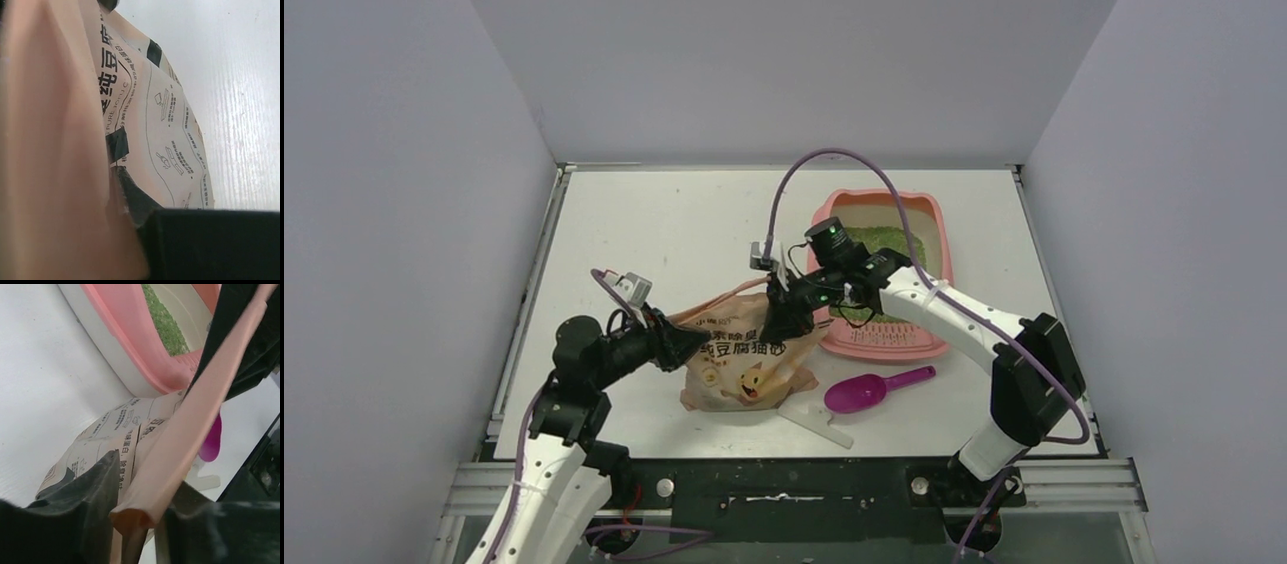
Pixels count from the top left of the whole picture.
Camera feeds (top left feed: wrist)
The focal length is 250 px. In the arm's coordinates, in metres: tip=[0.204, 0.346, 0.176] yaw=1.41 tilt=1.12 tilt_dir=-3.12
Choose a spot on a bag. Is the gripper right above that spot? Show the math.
Bag: pixel (159, 117)
Going straight down, the gripper lands at: (160, 181)
Offset right in the picture: about 0.025 m
Offset up in the picture: about 0.038 m
Picture right, in the arm's axes = (cos(yaw), sin(yaw)) = (cos(1.41), sin(1.41)) = (0.160, 0.987)
Picture up, in the arm's axes = (-sin(yaw), cos(yaw)) = (-0.987, 0.160)
Move = offset right * picture right + offset up * picture up = 0.025 * (0.160, 0.987) + 0.038 * (-0.987, 0.160) = (-0.034, 0.031) m
New position = tip + move = (0.204, 0.346) + (-0.034, 0.031) = (0.170, 0.377) m
Length of the move = sqrt((-0.034)^2 + 0.031^2) = 0.046 m
Lined up (within 0.02 m)? 0.046 >= 0.02, so no
